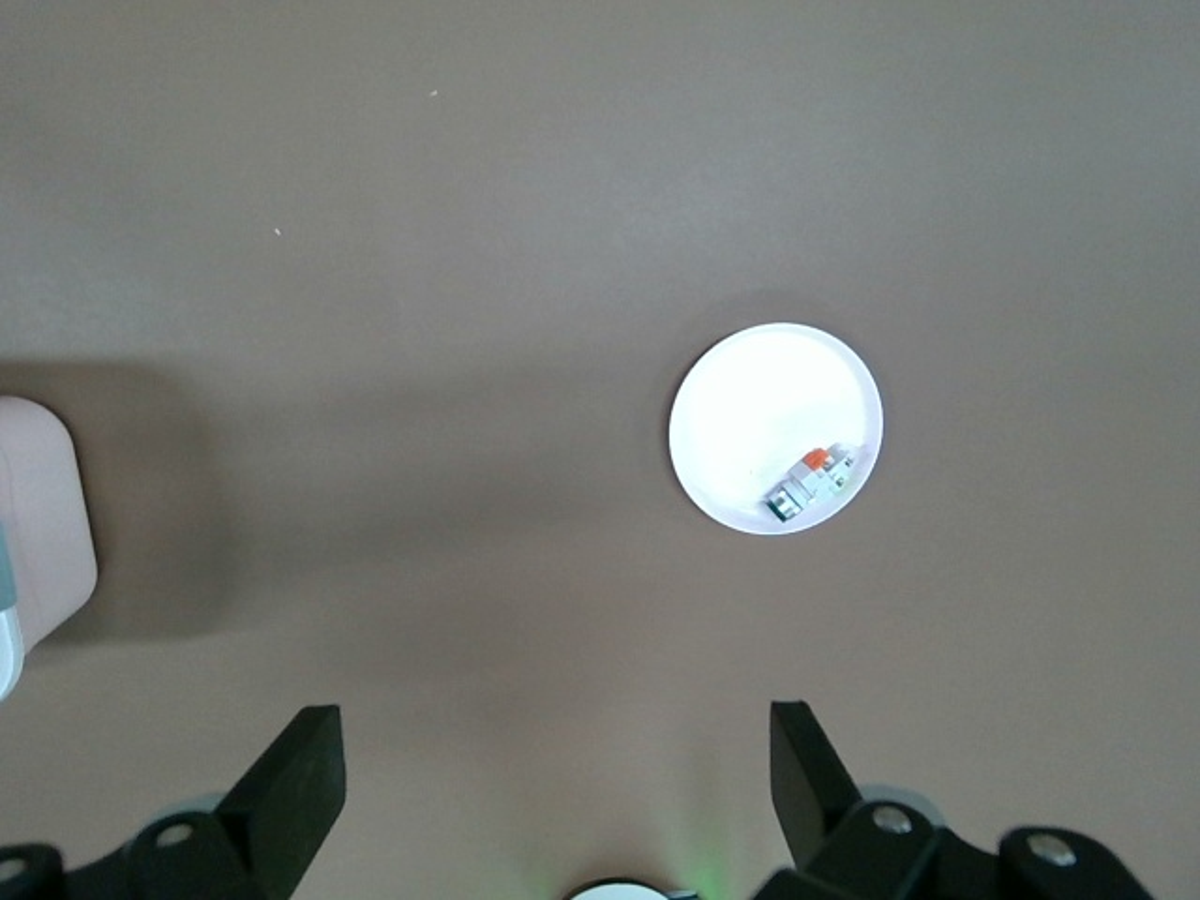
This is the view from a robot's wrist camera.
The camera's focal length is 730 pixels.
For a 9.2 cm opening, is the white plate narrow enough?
No.

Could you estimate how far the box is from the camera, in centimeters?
55.0

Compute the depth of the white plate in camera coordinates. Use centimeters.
63.3

